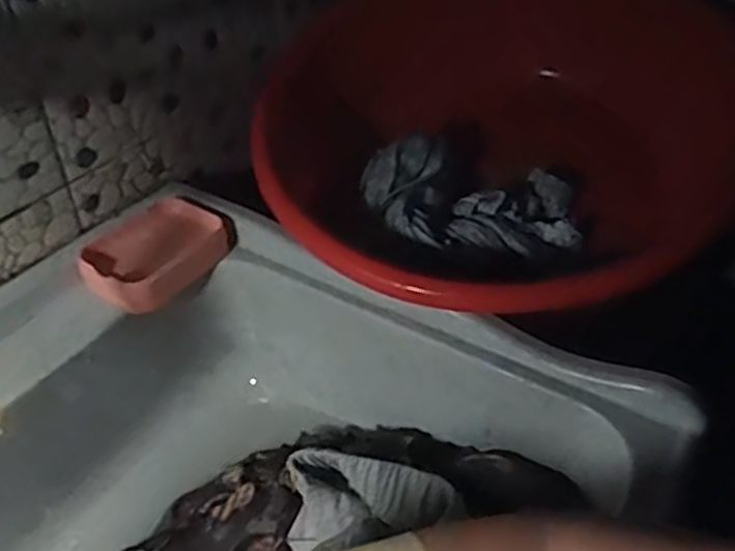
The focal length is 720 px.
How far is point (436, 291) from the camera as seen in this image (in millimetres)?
617

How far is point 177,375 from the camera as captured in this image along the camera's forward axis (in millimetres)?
740

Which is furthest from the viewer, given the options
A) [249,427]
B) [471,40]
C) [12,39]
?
[471,40]

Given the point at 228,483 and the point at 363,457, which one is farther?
the point at 228,483

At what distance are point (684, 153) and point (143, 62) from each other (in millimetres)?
644

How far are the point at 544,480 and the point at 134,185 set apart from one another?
0.48 meters

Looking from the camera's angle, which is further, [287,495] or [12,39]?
[287,495]

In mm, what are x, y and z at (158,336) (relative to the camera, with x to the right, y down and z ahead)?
(-205, 60, 728)

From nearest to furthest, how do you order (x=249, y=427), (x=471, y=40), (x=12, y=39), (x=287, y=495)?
(x=12, y=39)
(x=287, y=495)
(x=249, y=427)
(x=471, y=40)

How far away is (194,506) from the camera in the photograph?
0.67m

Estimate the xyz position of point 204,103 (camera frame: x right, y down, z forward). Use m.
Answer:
(-0.170, -0.181, 0.773)

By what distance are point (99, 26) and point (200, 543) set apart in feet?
1.50

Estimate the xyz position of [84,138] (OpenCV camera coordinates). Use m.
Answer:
(-0.252, -0.123, 0.665)

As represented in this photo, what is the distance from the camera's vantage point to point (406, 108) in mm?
1200

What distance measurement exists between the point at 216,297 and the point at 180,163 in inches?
6.06

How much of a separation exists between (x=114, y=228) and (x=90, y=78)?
13.9 centimetres

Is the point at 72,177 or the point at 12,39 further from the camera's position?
the point at 72,177

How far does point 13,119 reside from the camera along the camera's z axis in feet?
1.99

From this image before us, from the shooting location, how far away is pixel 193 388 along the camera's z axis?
2.441ft

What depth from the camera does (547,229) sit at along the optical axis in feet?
2.54

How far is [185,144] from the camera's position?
771 mm

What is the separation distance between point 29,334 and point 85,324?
4.4 cm

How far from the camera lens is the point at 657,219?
103.8 cm
